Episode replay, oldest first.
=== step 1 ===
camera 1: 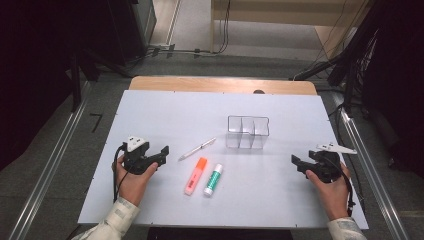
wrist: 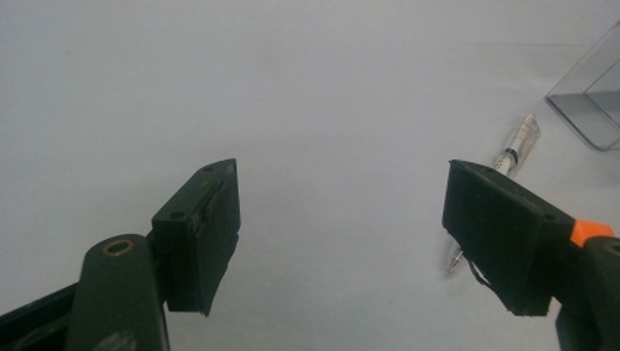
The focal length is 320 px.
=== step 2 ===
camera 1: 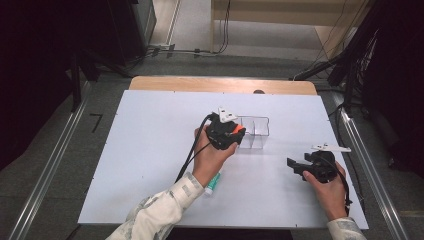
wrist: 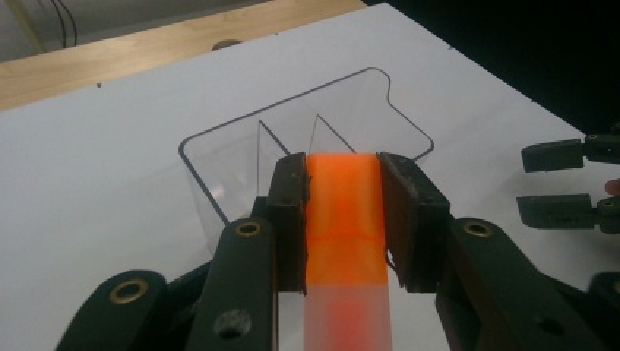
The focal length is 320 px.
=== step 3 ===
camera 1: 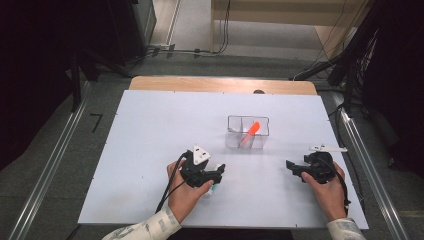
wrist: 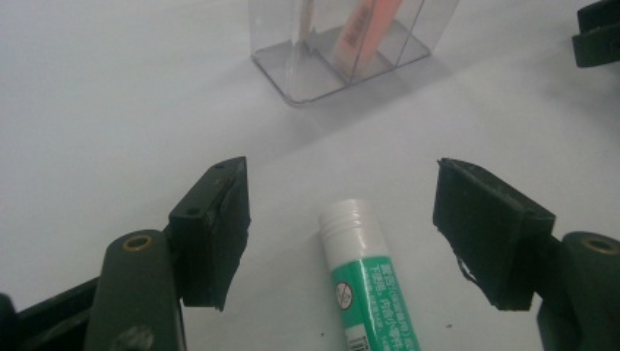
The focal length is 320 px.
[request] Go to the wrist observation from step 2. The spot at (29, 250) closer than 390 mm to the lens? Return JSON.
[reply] {"answer": true}
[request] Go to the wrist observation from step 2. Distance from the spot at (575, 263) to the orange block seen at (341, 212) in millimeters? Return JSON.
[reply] {"answer_mm": 263}
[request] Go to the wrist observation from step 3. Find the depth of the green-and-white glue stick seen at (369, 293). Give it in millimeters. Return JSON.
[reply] {"answer_mm": 116}
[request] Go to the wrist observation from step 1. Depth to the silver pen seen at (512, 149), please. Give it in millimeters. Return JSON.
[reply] {"answer_mm": 198}
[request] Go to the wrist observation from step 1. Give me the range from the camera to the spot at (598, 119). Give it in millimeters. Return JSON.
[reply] {"answer_mm": 225}
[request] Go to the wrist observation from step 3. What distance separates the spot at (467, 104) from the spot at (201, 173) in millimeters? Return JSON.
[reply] {"answer_mm": 177}
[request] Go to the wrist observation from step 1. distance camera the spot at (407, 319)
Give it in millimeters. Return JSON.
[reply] {"answer_mm": 132}
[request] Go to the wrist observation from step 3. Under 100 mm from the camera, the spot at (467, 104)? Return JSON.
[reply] {"answer": false}
